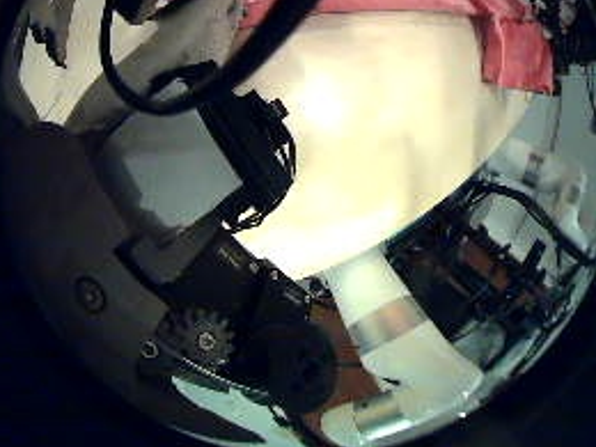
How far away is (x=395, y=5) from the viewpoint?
4.4 centimetres

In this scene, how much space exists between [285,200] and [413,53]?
17.7 centimetres

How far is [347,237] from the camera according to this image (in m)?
0.209

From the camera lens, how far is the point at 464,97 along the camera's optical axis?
0.115m

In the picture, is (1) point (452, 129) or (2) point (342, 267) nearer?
(1) point (452, 129)

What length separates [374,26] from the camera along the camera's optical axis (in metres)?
0.061

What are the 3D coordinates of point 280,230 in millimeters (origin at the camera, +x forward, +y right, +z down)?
(177, -16, 7)

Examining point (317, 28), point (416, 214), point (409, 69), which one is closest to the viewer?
point (317, 28)

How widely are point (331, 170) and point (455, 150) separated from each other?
0.614 ft

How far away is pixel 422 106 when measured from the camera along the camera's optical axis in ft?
0.378

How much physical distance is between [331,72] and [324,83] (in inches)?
0.40

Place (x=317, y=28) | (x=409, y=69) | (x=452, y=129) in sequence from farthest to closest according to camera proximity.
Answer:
(x=452, y=129), (x=409, y=69), (x=317, y=28)

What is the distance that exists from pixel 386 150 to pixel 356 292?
0.579 feet

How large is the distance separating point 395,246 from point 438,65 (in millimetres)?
346

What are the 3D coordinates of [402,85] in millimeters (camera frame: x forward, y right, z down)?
(98, 92, -106)

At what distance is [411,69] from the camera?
0.291 feet

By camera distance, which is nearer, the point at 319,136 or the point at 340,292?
the point at 319,136

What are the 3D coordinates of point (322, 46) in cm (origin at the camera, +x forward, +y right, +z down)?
(7.1, 1.5, -11.1)

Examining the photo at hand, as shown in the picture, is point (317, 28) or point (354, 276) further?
point (354, 276)

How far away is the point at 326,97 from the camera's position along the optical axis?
0.320 ft

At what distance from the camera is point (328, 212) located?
6.84 inches

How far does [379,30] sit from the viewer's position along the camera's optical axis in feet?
0.209

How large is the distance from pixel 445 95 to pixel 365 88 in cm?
11.3
